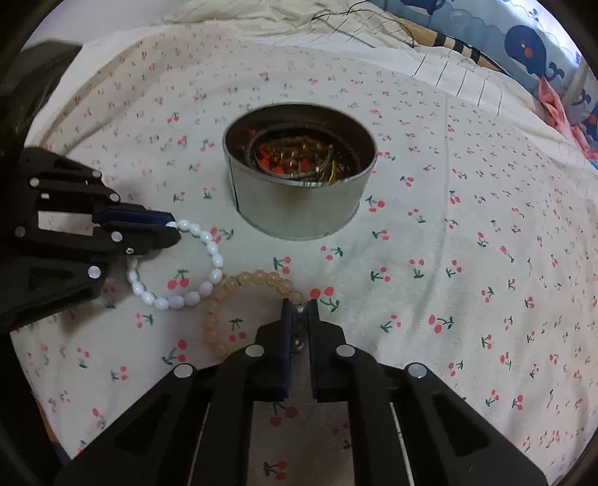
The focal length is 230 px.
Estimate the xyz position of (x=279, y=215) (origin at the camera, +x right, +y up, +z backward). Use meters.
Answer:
(-0.012, 0.021, -0.132)

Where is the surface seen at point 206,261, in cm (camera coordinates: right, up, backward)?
(-5.9, -0.7, -13.7)

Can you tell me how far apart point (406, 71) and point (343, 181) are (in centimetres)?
49.1

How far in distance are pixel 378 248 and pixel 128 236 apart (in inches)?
6.04

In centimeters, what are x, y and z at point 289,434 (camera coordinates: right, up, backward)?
(-0.5, -8.6, -8.4)

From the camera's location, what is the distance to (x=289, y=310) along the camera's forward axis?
10.6 centimetres

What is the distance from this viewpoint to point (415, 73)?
35.5 centimetres

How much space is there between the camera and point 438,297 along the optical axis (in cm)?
12.5

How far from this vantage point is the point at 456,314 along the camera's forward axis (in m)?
0.119

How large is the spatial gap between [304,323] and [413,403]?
7.7cm

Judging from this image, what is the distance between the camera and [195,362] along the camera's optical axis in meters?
0.106

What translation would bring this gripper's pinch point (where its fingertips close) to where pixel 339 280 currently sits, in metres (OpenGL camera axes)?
(0.022, 0.020, -0.003)

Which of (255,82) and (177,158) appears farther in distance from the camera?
(255,82)

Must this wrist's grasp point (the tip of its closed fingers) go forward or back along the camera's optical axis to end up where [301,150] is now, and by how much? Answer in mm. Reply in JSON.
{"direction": "forward", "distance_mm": 32}

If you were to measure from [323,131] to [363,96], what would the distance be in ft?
0.537

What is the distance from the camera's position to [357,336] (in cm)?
11.8

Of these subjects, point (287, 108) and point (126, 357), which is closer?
point (126, 357)

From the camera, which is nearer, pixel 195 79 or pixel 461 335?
pixel 461 335

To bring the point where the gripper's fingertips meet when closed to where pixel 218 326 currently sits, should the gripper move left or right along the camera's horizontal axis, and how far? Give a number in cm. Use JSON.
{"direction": "left", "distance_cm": 4.7}

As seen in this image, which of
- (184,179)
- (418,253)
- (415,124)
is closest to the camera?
(418,253)

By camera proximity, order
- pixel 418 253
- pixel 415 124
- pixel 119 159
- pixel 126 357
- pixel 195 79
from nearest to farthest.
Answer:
pixel 126 357
pixel 418 253
pixel 119 159
pixel 415 124
pixel 195 79

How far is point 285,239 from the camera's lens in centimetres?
14.5

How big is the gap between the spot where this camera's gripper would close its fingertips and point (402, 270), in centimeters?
6.7

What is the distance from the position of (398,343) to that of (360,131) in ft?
0.465

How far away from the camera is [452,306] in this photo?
4.79 inches

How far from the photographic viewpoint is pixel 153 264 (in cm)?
13.1

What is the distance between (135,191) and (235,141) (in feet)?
0.381
